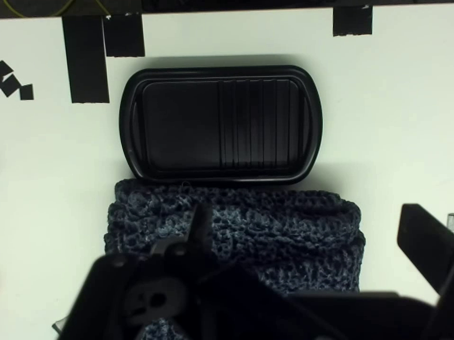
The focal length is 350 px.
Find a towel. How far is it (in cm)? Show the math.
Pixel: (282, 236)
Opposite edges: (107, 230), (363, 246)
Size in the image = sqrt((363 - 107)^2 + (246 - 230)^2) = 256 px
Actual size: about 32.4 cm
Depth = focal length * actual size / size in the image = 350 * 32.4 / 256 = 44.3 cm
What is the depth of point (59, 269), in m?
0.529
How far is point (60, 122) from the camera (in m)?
0.479
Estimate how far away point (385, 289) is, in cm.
54.1
